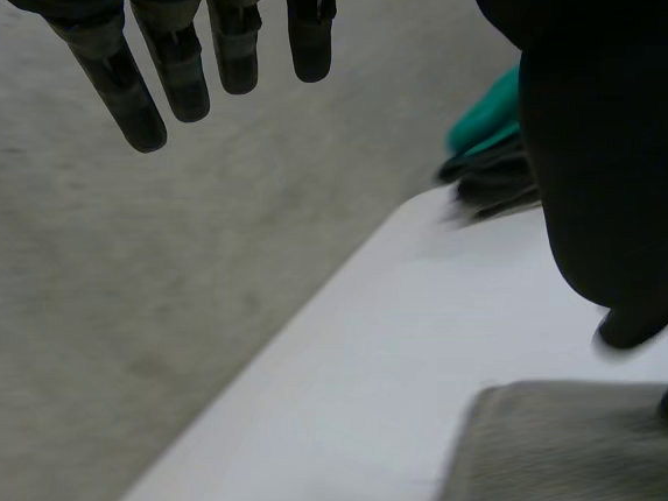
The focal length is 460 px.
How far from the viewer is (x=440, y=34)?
120.3 cm

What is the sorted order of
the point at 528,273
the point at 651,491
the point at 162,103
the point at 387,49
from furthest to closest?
the point at 387,49 > the point at 162,103 > the point at 528,273 > the point at 651,491

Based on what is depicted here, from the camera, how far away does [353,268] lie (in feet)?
2.635

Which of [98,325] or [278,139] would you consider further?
[278,139]

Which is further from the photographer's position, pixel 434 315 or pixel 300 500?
pixel 434 315

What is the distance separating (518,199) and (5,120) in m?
0.662

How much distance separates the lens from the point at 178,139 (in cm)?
70.1

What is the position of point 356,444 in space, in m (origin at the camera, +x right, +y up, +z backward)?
(0.019, -0.168, -0.394)

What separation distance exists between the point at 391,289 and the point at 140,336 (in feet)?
1.143

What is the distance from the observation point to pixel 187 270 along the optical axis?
67.4 cm

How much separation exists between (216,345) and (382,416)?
35.4 centimetres

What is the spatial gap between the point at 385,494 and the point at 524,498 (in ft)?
0.344

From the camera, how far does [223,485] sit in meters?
0.459

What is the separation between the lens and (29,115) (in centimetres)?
57.8

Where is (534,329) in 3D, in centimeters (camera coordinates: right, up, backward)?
(17.1, -6.7, -39.0)

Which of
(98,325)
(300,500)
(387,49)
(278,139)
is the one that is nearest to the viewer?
(300,500)

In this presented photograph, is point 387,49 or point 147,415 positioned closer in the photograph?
point 147,415

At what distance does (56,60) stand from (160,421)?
1.674 feet

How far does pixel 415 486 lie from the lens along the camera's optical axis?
1.049 feet

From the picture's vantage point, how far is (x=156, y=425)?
610 millimetres

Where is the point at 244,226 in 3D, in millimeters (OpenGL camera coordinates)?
(-147, 39, -747)

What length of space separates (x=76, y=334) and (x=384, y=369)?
391 mm

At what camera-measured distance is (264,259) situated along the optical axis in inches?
29.89
